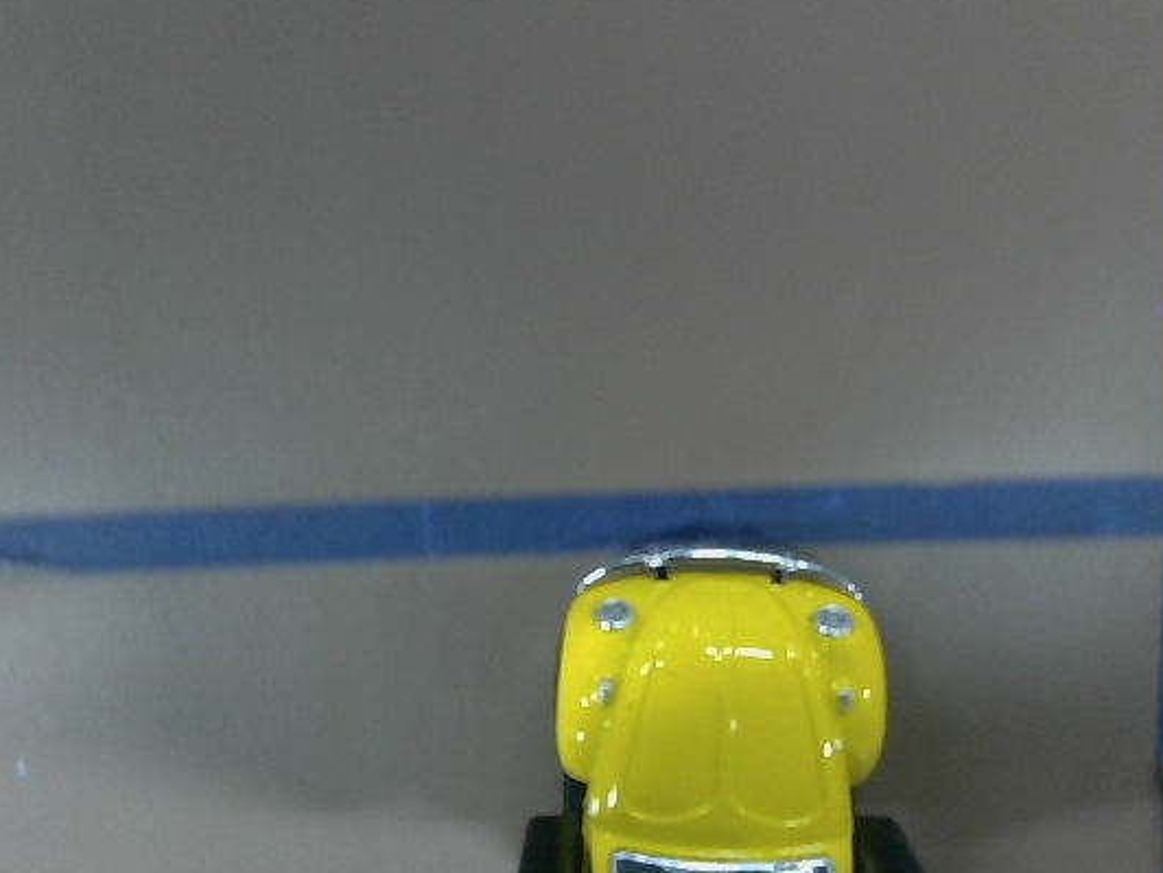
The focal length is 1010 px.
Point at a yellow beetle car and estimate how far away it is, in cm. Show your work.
Pixel: (720, 683)
Opposite edges: (580, 790), (851, 790)
Size in pixels = 851 - 580 = 271 px
Physical size: about 3.8 cm
Distance from the camera = focal length * physical size / size in pixels = 1010 * 3.8 / 271 = 14.2 cm
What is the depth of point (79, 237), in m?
0.153
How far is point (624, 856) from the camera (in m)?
0.137
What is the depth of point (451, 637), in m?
0.164
